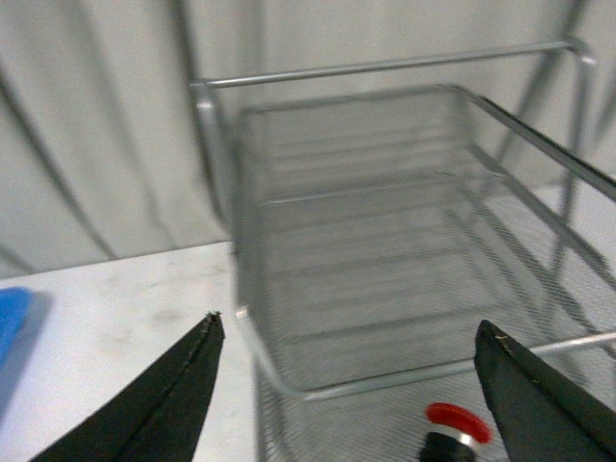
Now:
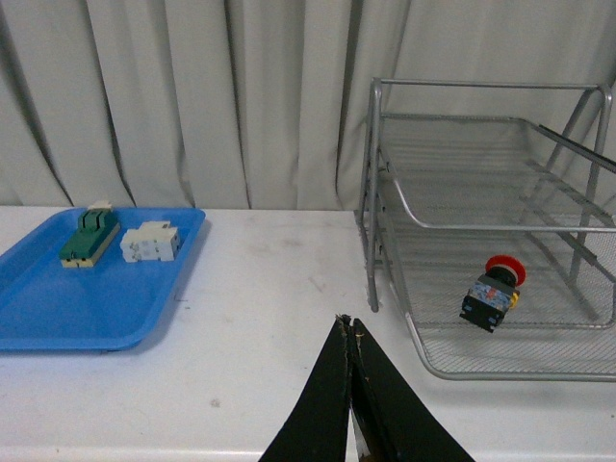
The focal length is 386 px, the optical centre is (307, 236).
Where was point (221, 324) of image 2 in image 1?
out of view
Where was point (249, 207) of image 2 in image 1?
[109, 257]
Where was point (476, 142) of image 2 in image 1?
[400, 129]
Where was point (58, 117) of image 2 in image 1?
out of view
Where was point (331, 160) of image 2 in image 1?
[200, 185]
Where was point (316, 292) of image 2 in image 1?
hidden
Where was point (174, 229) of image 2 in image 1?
out of view
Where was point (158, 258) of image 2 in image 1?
out of view
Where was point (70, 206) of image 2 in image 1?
out of view
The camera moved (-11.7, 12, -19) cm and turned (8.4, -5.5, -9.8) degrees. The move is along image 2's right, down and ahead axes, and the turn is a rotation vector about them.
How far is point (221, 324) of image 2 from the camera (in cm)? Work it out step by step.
Match in image 1: out of view, so can't triangulate
Depth by eye ≈ 47.1 cm
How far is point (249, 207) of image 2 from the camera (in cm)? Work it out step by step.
Match in image 1: (109, 257)
Lens distortion: small
Corrected for the turn = (109, 257) rotated by (-8.4, 5.5, 9.8) degrees = (146, 282)
Shift in x = 146 - 249 = -103 px
Pixels from centre = 146 - 307 = -161 px
Depth = (focal length × move right - pixels from centre × move ahead) / shift = (386 × (-11.7) - (-161) × (-19)) / (-103) = (-4516.2 - 3059) / (-103) = -7575.2 / (-103) = 73.5 cm
